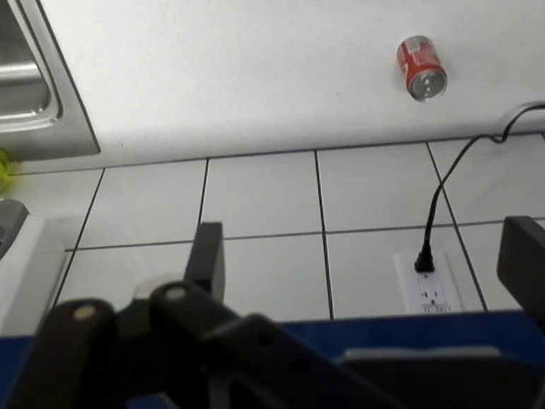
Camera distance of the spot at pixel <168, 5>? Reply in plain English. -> About 0.757 m from the camera.
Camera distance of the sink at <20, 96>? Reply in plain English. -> About 0.947 m from the camera.
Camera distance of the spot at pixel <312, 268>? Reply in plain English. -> About 0.769 m from the camera.
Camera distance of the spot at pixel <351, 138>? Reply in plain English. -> About 0.936 m from the camera.
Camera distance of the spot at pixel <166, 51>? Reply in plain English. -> About 0.812 m from the camera.
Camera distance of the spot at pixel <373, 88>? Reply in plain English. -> About 0.862 m from the camera.
